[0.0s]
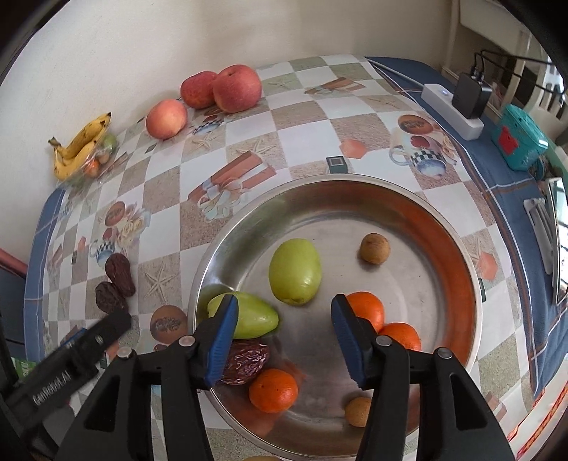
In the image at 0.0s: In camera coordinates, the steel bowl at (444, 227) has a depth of 13.8 cm.
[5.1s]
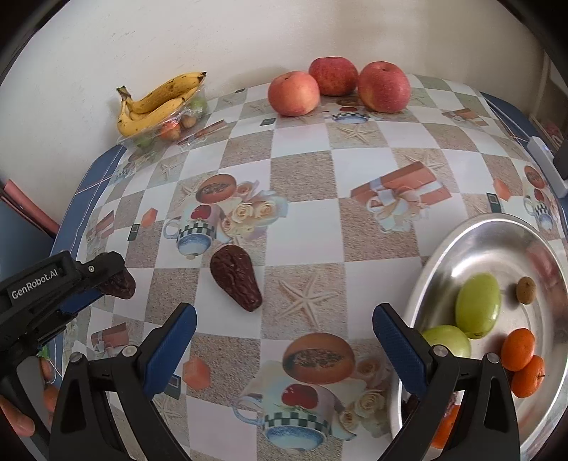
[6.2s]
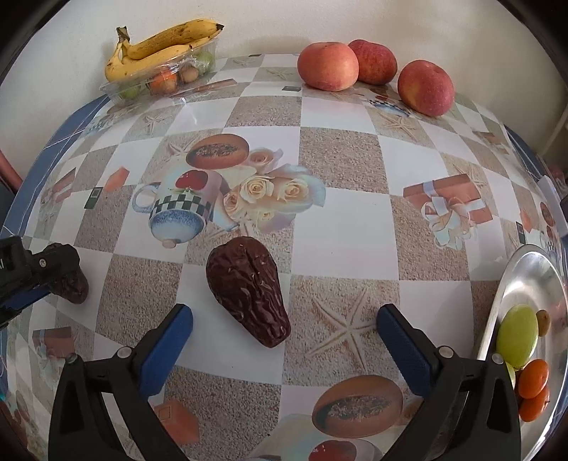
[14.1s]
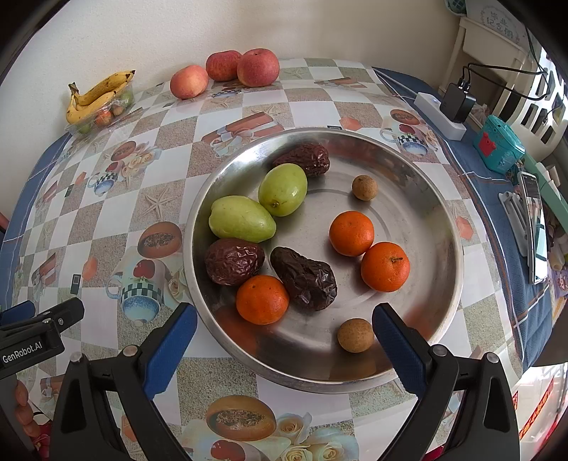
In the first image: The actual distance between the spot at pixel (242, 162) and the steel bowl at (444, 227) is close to 20.9 cm.
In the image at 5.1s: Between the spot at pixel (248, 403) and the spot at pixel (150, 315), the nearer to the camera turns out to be the spot at pixel (248, 403).
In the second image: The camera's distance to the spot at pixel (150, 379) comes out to 5.4 cm.
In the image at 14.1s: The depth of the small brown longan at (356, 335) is 12.7 cm.
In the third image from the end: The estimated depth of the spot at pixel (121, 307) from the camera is 19.4 cm.
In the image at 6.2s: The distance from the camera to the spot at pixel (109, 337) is 9.8 cm.
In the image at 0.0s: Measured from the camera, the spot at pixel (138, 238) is 22.4 cm away.
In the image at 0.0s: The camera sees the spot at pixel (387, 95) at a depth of 24.5 cm.
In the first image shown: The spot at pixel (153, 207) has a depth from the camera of 23.5 cm.
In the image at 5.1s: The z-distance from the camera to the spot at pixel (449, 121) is 20.1 cm.
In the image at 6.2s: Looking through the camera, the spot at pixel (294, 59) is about 24.9 cm away.
